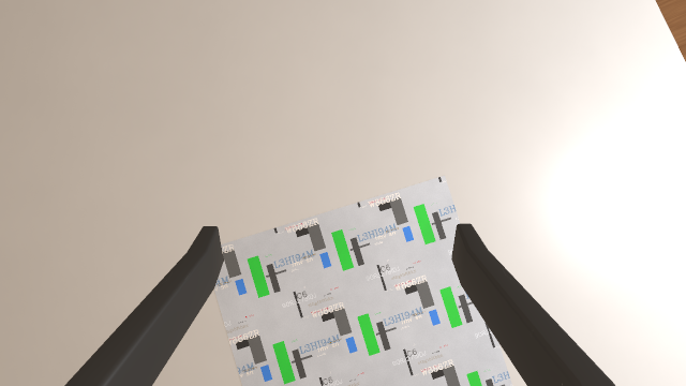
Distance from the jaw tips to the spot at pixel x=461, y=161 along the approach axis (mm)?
About 184 mm
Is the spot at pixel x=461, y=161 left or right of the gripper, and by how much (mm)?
Right by 106 mm
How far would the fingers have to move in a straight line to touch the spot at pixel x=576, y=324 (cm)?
About 28.3 cm
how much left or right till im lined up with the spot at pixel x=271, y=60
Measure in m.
Left by 0.055 m
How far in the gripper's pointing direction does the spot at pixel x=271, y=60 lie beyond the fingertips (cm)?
About 22.8 cm
